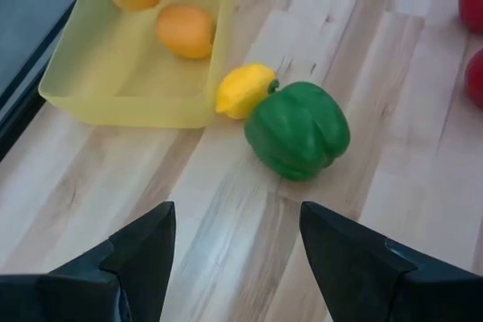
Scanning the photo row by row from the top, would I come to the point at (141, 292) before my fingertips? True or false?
False.

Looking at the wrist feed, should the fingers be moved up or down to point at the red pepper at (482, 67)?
Camera frame says up.

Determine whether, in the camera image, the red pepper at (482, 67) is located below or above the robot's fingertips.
In the camera image, the red pepper at (482, 67) is above the robot's fingertips.

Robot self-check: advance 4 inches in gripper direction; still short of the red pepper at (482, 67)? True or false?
True

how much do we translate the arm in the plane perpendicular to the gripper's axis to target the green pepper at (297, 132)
2.3 inches right and 0.0 inches up, roughly.

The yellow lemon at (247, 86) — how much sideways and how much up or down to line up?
Move the gripper 1.0 inches right and 1.2 inches up.

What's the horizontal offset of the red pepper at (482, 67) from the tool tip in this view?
8.9 inches right, roughly.

